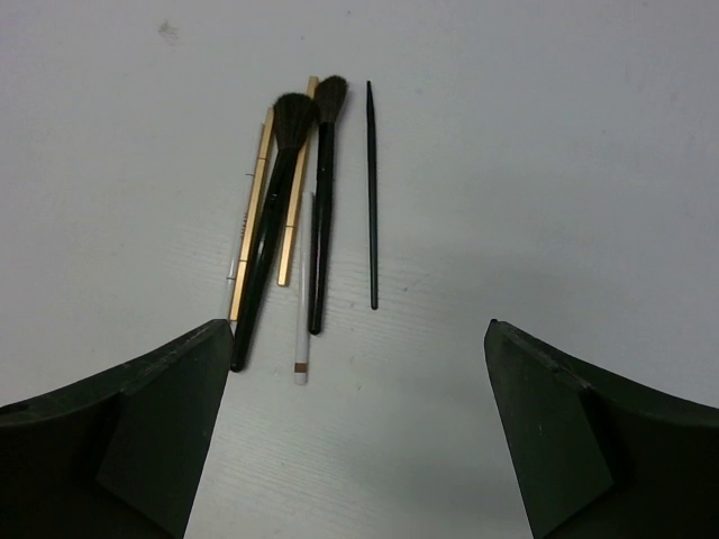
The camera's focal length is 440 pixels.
<question>What side-to-side motion aligns the claw with the slim glossy white pencil located at (308, 199)?</question>
<answer>left by 3.3 centimetres</answer>
<question>How far sideways must you move the gripper to be aligned with the black brush located at (330, 94)?</question>
<answer>left by 1.8 centimetres</answer>
<question>How far in the gripper's pointing direction does the slim glossy white pencil located at (308, 199) lie beyond the fingertips?</question>
<answer>14.8 centimetres</answer>
<question>how far ahead of the gripper tips is the black brush located at (330, 94) along its axis</question>
<answer>20.3 centimetres</answer>
